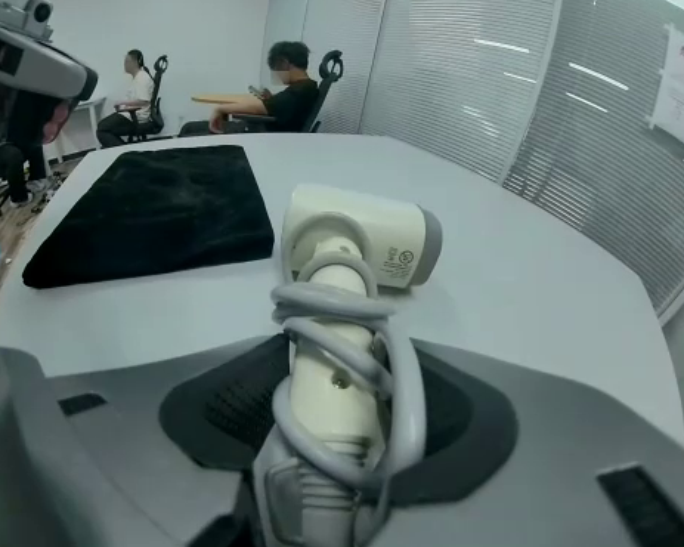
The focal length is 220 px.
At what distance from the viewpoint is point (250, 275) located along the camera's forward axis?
17.8 cm

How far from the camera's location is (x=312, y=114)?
1061 millimetres

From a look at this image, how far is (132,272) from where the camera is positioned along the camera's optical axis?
0.472ft

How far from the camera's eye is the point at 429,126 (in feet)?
3.491

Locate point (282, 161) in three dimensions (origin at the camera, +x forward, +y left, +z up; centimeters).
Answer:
(38.0, 11.2, 20.7)

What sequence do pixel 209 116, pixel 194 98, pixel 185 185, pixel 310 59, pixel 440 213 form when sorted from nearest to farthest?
pixel 185 185 → pixel 440 213 → pixel 194 98 → pixel 310 59 → pixel 209 116

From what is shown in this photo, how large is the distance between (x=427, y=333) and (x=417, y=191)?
298mm

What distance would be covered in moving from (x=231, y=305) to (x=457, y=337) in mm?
174

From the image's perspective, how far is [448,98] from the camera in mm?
912

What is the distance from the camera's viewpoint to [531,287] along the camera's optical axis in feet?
0.767

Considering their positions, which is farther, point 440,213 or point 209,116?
point 209,116

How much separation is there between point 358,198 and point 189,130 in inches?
61.66

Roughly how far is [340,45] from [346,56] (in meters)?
0.145

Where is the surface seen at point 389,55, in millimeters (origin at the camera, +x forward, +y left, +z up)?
(1010, -315, 1361)

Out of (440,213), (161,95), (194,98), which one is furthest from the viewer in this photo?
(161,95)

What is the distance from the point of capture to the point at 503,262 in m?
0.262

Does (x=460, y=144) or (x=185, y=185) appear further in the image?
(x=460, y=144)

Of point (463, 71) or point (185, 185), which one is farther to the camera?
point (463, 71)

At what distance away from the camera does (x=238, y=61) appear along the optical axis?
2036mm

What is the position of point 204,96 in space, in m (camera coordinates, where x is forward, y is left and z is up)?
(1.246, 1.086, 1.328)

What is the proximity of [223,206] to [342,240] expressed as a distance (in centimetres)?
17.4

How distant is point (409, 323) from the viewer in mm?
174

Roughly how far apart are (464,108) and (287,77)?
108.1cm
